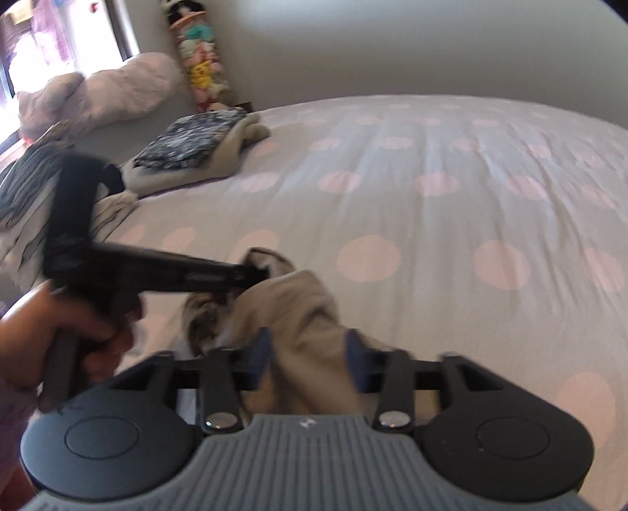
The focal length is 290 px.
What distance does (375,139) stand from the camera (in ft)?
1.860

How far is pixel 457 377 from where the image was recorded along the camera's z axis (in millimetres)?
73

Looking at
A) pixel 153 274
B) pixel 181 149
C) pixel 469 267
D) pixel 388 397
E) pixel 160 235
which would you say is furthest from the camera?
pixel 181 149

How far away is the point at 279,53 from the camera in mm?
1549

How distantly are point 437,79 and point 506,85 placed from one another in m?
0.426

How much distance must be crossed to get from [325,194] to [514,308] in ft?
1.006

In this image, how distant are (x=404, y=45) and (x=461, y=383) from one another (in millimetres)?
1826

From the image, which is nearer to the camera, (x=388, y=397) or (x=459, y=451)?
(x=459, y=451)

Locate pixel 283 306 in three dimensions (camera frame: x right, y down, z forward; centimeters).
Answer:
(-1.3, 2.1, 15.8)

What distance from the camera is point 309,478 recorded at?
0.042m

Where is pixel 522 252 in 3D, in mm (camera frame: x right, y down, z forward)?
(239, -15, 267)

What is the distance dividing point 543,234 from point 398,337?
236 mm

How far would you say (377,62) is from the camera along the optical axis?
1.398 m

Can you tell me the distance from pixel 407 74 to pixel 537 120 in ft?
3.574

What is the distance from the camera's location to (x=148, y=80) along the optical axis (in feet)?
4.212

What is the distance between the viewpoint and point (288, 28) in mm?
1404

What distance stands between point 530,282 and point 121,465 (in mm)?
329

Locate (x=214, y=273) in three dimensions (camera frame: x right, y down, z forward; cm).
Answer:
(-5.8, 0.4, 18.0)

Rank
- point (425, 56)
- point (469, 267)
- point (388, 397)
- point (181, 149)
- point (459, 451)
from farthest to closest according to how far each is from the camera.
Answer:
point (425, 56), point (181, 149), point (469, 267), point (388, 397), point (459, 451)

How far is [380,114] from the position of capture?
70.7 cm

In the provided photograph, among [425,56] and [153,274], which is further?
[425,56]

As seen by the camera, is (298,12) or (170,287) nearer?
(170,287)

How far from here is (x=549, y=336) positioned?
0.192 metres
